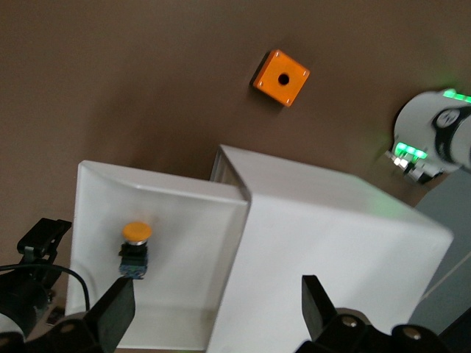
(1) would 400 millimeters of forward travel leave the gripper short of the yellow button seen at 136,246
A. No
B. Yes
Solution: A. No
(2) What about the drawer seen at 96,220, within 400 millimeters of the jaw tips?
A. No
B. Yes
Solution: B. Yes
(3) Sideways, where's the yellow button seen at 136,246 compared to the fingertips?
A. right by 126 millimeters
B. left by 126 millimeters
Solution: B. left by 126 millimeters
